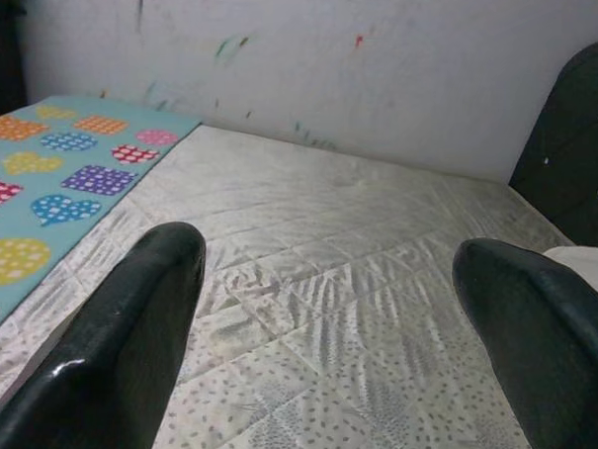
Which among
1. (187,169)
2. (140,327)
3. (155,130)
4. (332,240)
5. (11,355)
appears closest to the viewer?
(140,327)

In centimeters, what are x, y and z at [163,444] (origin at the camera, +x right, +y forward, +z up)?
(-14.7, 43.9, -23.9)

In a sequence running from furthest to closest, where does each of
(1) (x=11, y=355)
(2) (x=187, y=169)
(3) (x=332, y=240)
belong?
(2) (x=187, y=169) > (3) (x=332, y=240) > (1) (x=11, y=355)

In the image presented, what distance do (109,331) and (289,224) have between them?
2.832 feet

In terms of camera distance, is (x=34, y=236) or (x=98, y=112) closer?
(x=34, y=236)

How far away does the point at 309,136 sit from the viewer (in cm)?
145.5

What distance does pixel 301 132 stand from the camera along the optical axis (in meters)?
1.448

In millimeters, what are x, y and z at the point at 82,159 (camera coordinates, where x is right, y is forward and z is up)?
(-531, 993, 159)

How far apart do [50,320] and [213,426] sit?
0.279m

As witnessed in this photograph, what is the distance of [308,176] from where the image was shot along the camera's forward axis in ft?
3.940

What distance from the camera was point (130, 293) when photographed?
68 mm

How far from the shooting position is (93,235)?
0.741 metres

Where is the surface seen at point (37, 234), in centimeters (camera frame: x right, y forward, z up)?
(-46.2, 71.5, -1.8)

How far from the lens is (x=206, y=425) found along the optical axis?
46.6 centimetres

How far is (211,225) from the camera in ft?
2.787

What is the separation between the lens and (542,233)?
3.809 feet

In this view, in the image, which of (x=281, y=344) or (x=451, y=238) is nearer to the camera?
(x=281, y=344)

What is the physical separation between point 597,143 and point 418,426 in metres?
1.035

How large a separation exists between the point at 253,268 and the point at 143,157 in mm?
532

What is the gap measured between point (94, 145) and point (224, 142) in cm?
39.0

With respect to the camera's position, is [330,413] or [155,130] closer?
[330,413]

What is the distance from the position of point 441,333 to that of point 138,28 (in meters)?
1.288

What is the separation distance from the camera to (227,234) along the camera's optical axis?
2.724 ft
